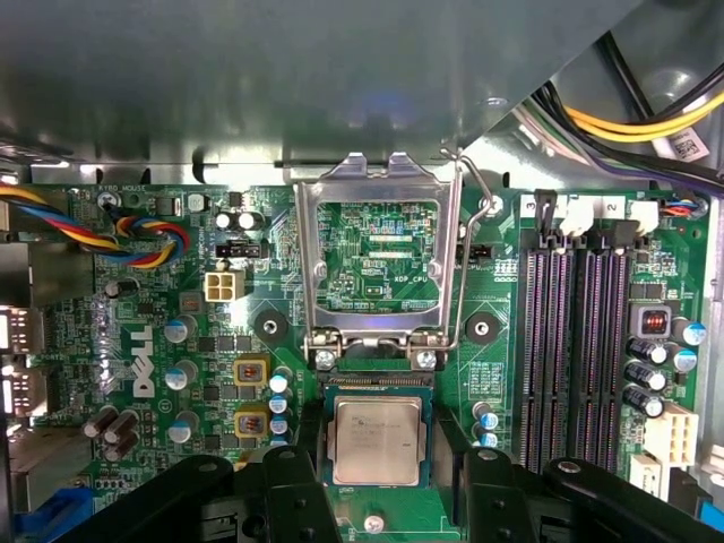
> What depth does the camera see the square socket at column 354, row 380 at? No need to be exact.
Approximately 16 centimetres
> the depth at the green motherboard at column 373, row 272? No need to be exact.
Approximately 16 centimetres
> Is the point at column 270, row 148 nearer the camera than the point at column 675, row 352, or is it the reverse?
The point at column 270, row 148
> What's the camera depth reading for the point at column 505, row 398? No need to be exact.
Approximately 16 centimetres
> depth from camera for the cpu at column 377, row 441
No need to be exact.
Approximately 15 centimetres
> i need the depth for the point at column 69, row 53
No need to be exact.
Approximately 7 centimetres
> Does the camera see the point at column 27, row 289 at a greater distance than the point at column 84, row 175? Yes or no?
No
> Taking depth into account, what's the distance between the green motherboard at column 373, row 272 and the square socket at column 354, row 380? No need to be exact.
Approximately 4 centimetres
